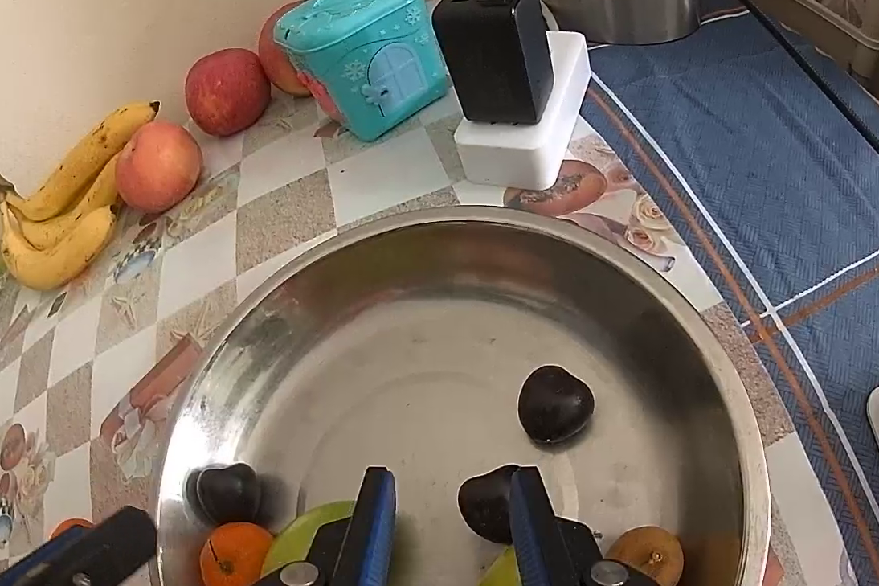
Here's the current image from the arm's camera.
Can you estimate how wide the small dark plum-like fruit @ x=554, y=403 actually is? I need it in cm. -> Looks like 2.6 centimetres.
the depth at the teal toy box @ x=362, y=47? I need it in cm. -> Looks like 22.9 centimetres.
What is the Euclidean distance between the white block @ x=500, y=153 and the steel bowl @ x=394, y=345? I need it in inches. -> Somewhere around 4.1 inches.
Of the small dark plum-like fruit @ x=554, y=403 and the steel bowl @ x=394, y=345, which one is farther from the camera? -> The steel bowl, by depth.
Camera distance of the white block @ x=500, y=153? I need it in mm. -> Roughly 221 millimetres from the viewpoint.
